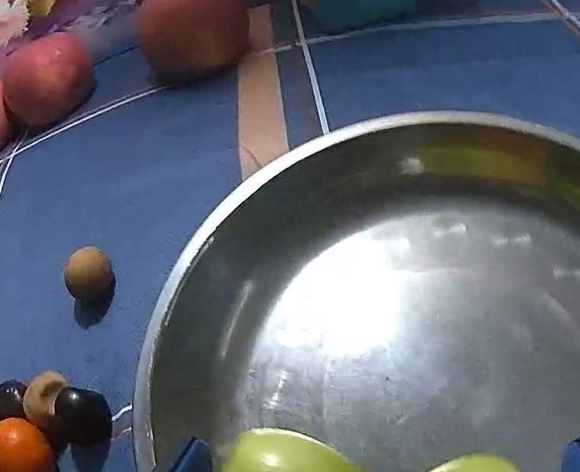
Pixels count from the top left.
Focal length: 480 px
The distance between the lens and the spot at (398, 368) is 17.3cm.
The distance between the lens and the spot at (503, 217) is 19.5cm.
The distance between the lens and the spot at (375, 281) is 19.5cm.
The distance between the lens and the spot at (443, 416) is 15.8cm.
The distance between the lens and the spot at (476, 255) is 19.1cm.
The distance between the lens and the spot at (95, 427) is 17.7cm.
